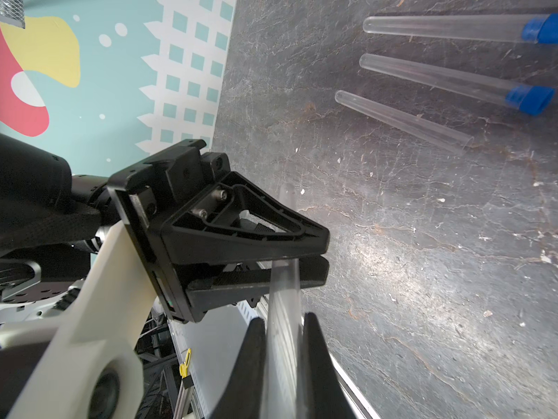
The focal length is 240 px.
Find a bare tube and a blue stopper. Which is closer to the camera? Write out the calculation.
Bare tube: at (443, 136), depth: about 19.9 cm
Blue stopper: at (529, 98), depth: about 15.8 cm
Depths: 15.8 < 19.9
Closer to the camera: blue stopper
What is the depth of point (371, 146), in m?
0.26
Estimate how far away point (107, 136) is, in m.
0.53
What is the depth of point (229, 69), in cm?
51.4
